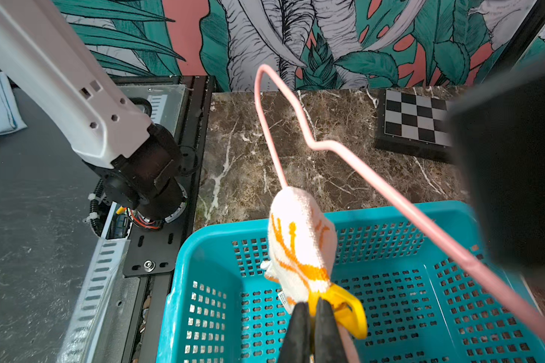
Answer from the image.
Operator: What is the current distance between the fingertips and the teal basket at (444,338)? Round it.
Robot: Around 31 cm to the teal basket at (444,338).
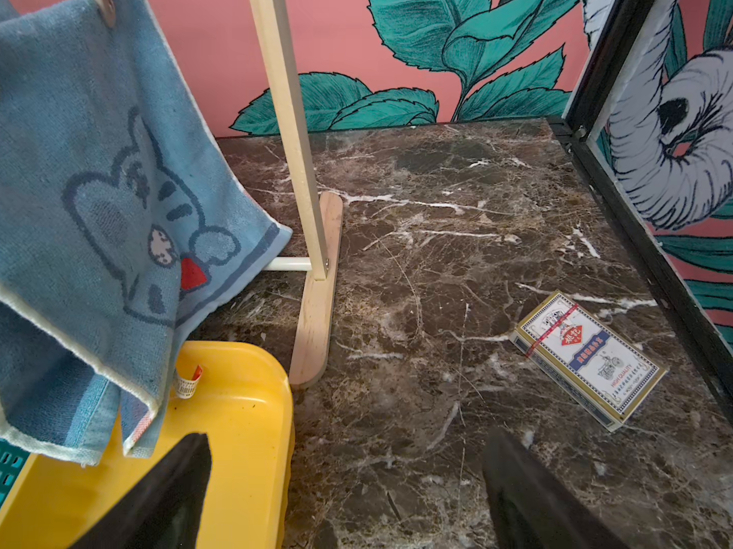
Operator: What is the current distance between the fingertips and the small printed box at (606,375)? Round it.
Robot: Around 25 cm to the small printed box at (606,375).
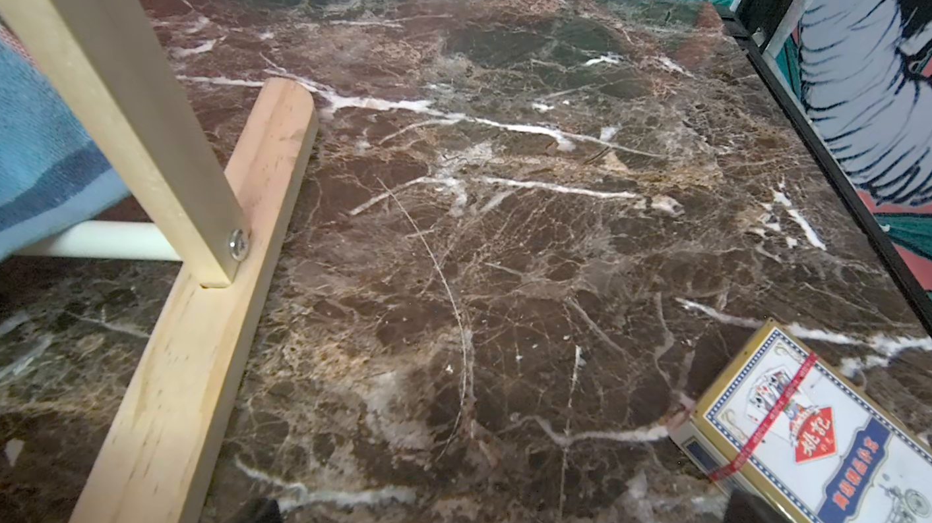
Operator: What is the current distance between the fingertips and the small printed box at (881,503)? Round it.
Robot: Around 13 cm to the small printed box at (881,503).
